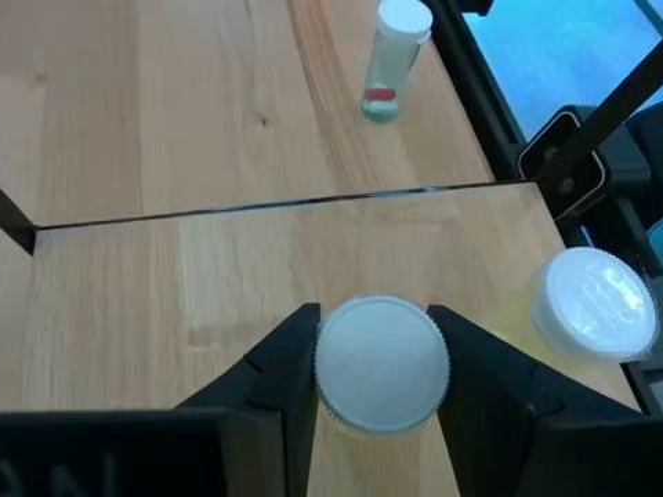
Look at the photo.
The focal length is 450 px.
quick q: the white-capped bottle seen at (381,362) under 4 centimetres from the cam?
no
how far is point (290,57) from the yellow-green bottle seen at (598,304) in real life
24.0 centimetres
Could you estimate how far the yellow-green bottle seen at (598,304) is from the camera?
9.8 centimetres
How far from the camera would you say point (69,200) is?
21.3 centimetres
